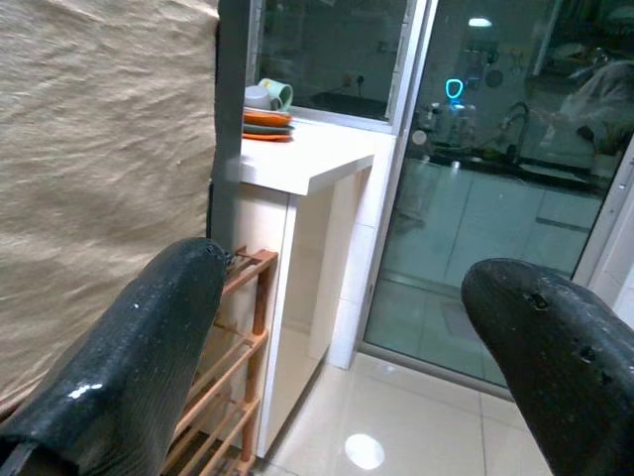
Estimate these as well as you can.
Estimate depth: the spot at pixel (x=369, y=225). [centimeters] 110.0 centimeters
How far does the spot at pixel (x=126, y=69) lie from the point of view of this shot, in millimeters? 341 millimeters
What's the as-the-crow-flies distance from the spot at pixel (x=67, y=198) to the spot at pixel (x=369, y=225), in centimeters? 85.2 centimeters
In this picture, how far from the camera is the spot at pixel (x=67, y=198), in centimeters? 31.9 centimeters
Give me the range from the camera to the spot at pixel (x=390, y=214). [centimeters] 117.1 centimeters
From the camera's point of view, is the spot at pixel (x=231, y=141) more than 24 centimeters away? yes
